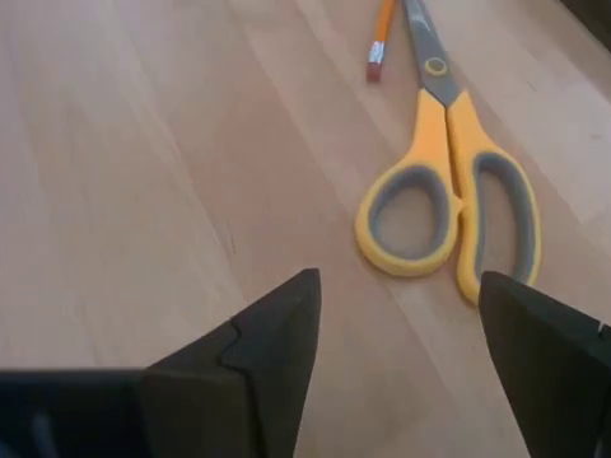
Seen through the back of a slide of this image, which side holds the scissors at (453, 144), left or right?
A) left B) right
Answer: A) left
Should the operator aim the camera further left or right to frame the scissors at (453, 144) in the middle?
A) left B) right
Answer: B) right
